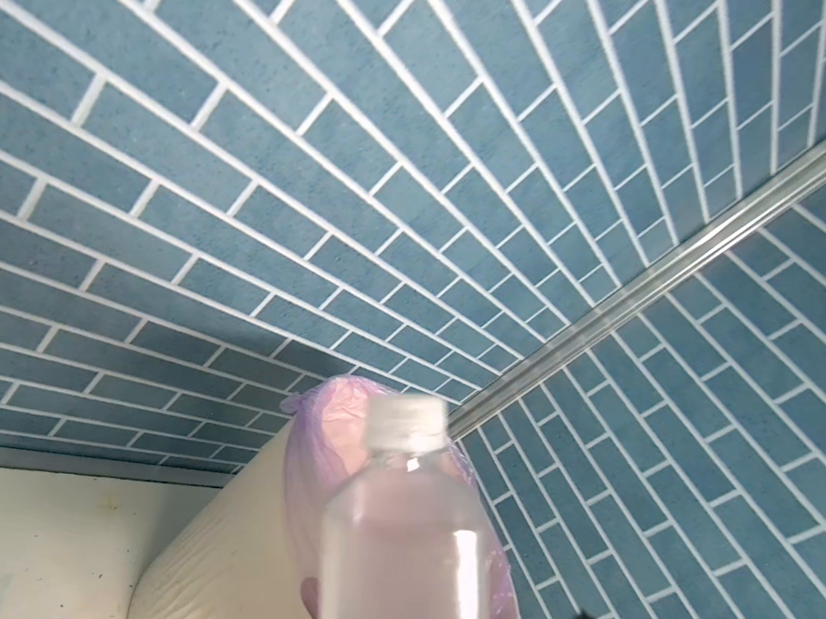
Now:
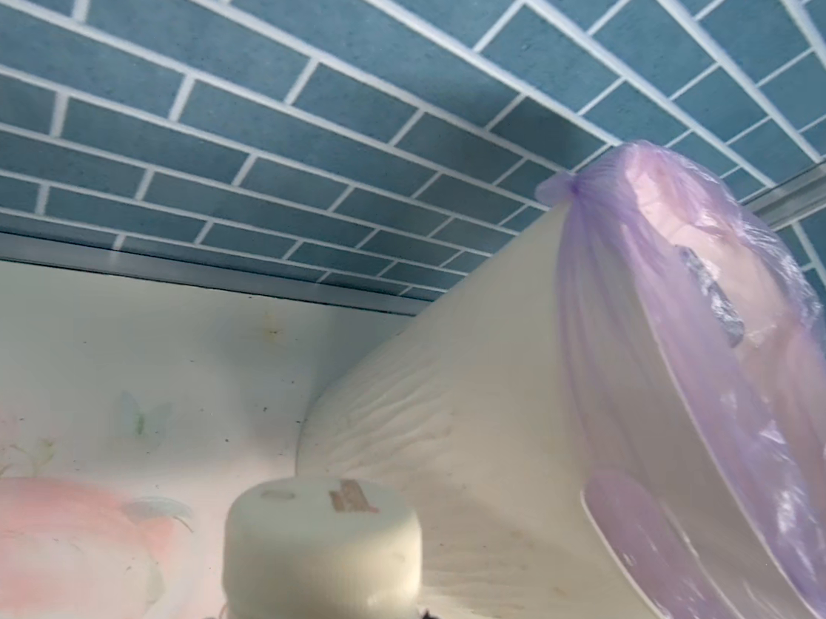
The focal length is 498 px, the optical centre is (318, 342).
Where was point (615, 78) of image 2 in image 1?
[346, 330]
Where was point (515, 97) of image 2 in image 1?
[285, 340]
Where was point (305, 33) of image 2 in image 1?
[137, 306]
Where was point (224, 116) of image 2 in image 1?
[79, 350]
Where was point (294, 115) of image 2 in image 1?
[132, 349]
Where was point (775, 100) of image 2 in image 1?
[451, 342]
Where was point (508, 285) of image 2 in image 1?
[264, 465]
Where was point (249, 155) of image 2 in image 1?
[97, 373]
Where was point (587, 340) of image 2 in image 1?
[292, 498]
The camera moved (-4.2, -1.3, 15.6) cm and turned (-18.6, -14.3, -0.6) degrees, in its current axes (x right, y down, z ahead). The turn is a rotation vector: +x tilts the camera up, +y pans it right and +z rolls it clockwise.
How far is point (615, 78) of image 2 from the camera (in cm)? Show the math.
Match in image 1: (346, 330)
Lens distortion: small, but non-square pixels can throw off triangulation
Estimated depth ≈ 35.4 cm
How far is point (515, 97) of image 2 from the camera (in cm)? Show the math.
Match in image 1: (285, 340)
Lens distortion: small, but non-square pixels can throw off triangulation
Estimated depth ≈ 35.4 cm
